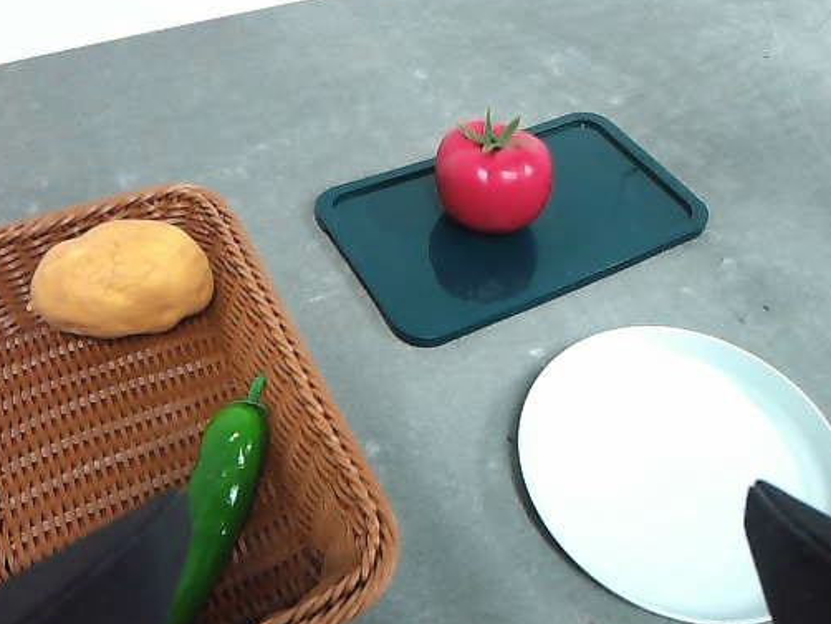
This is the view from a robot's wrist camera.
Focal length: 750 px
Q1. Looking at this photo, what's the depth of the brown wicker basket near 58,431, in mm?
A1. 408 millimeters.

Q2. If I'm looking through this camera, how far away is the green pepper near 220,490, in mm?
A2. The green pepper near 220,490 sits about 362 millimeters away.

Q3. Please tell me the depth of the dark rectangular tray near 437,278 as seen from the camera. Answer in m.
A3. Its depth is about 0.514 meters.

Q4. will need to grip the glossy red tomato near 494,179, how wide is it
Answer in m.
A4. roughly 0.080 meters

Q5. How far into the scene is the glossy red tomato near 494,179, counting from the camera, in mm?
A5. The depth is 503 millimeters.

